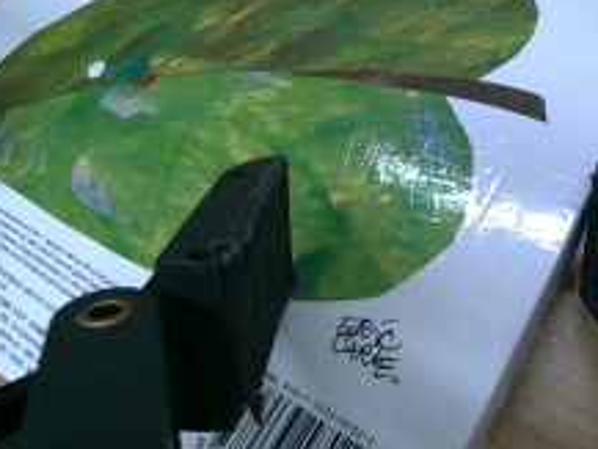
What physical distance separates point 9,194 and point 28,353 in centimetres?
5.1

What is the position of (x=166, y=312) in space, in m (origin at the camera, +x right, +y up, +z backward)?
(-0.015, -0.010, -0.072)

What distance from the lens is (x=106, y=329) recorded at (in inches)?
2.59

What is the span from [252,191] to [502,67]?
0.05m

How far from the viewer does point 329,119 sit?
0.359ft

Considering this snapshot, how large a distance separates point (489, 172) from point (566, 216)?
0.01m

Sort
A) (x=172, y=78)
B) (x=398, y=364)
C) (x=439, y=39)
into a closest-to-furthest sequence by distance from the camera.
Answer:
(x=398, y=364) < (x=439, y=39) < (x=172, y=78)

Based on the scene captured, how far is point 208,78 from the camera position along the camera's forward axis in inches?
5.21

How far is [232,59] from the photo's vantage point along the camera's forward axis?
0.13m

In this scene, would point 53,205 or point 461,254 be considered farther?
point 53,205

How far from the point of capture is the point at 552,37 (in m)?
0.10

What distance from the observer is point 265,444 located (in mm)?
87

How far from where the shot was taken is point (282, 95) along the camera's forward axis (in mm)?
119

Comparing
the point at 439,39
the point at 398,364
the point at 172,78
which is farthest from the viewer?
the point at 172,78

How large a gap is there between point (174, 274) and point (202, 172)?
48 millimetres

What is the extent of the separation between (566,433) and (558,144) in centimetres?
4.8

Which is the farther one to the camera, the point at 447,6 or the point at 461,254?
the point at 447,6

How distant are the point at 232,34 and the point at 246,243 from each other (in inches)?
3.11

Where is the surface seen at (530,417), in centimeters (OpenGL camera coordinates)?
(3.9, -3.3, -9.8)

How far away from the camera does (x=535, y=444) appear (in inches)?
3.78

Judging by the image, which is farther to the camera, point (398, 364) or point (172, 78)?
point (172, 78)

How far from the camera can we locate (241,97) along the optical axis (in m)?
0.12

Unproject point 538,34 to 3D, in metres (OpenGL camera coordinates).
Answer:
(0.044, 0.035, -0.103)
